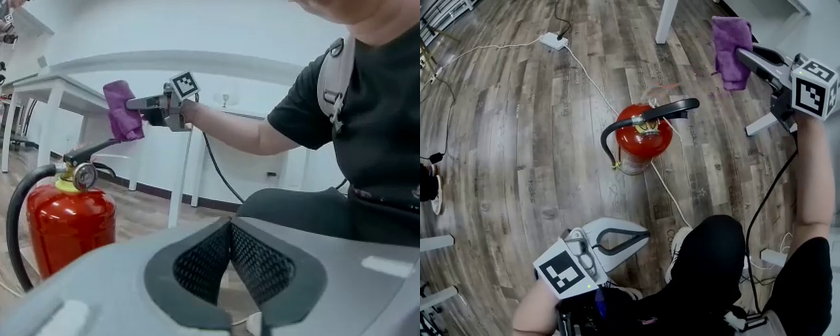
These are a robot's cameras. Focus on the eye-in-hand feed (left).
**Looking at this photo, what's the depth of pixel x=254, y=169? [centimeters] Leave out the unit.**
126.6

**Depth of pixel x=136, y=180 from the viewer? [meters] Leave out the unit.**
1.462

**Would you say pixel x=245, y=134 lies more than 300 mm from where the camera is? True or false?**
true

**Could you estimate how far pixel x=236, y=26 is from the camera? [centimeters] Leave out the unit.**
109.3

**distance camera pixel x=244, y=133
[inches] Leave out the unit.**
14.9

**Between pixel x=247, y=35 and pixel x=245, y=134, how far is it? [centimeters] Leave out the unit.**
140.8

